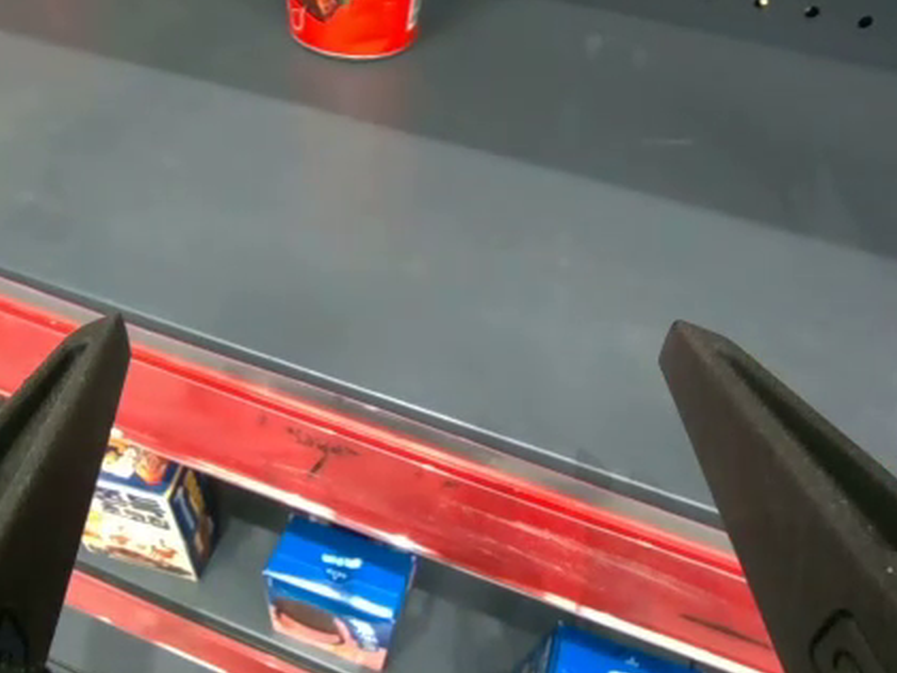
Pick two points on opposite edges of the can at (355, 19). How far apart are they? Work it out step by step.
Real size ≈ 6.2 cm
Edges: (290, 19), (416, 19)
Size in the image = 416 − 290 = 126 px
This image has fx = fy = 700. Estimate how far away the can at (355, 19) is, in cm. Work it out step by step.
Distance = focal length × real size ÷ size in the image = 700 × 6.2 ÷ 126 = 34.4 cm
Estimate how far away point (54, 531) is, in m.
0.09
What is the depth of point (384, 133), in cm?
31.4
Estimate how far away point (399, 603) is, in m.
0.43
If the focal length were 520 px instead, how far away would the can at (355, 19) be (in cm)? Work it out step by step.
Distance = focal length × real size ÷ size in the image = 520 × 6.2 ÷ 126 = 25.6 cm
